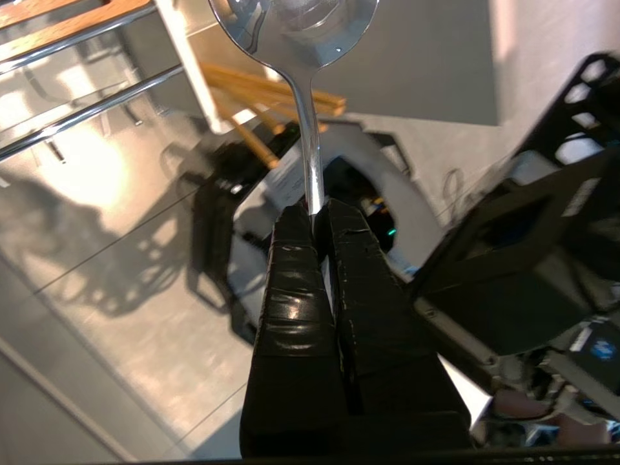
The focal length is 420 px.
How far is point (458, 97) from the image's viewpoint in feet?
0.900

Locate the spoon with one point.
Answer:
[295, 28]

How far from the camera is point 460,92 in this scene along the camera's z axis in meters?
0.269

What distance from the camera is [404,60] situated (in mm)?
290

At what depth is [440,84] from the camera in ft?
0.915

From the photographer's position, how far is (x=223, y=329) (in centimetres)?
111.6

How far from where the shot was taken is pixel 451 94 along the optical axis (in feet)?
0.907
